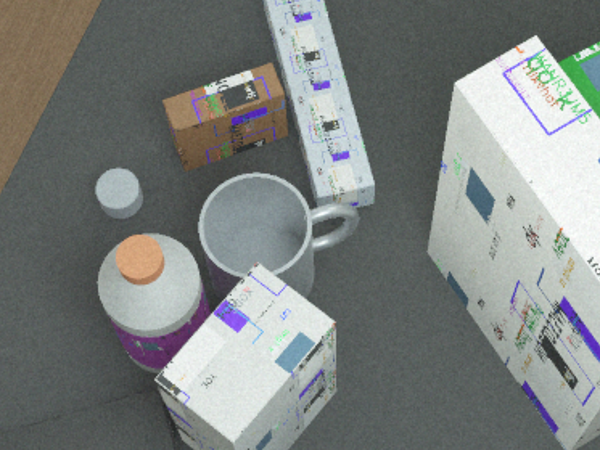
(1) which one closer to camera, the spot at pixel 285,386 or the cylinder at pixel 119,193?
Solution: the spot at pixel 285,386
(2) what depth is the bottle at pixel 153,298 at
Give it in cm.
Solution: around 95.0 centimetres
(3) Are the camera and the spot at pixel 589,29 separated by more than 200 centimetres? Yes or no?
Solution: no
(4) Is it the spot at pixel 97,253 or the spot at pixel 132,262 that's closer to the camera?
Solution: the spot at pixel 132,262
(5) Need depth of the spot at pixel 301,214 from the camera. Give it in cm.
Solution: around 103.3 centimetres
